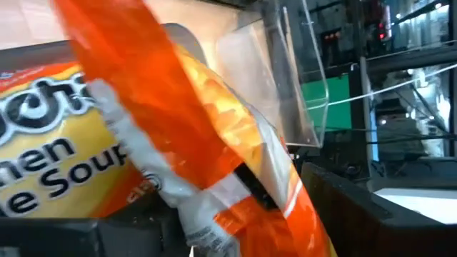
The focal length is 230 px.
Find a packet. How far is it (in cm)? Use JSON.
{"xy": [202, 142], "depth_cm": 6.8}
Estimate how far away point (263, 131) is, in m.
0.07
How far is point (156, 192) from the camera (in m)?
0.07
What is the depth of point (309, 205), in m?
0.08
